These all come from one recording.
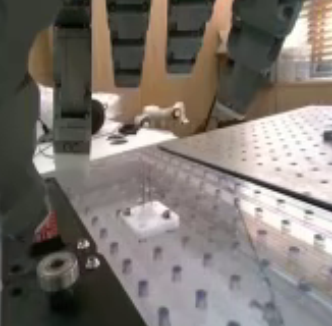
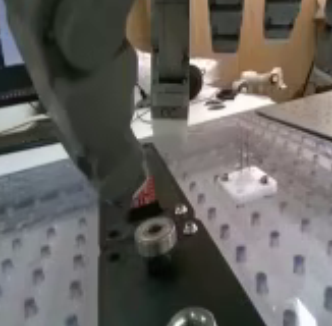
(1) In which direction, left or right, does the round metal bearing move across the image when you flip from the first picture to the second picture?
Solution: right
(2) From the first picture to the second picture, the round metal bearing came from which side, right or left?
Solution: left
